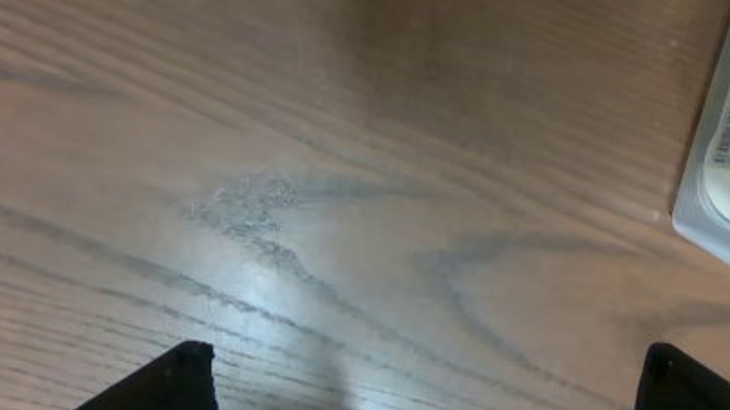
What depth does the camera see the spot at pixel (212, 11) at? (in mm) 252
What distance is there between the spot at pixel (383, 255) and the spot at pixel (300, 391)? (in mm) 75
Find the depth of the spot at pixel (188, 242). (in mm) 271
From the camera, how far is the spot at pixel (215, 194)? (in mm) 267
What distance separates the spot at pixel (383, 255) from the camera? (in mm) 273
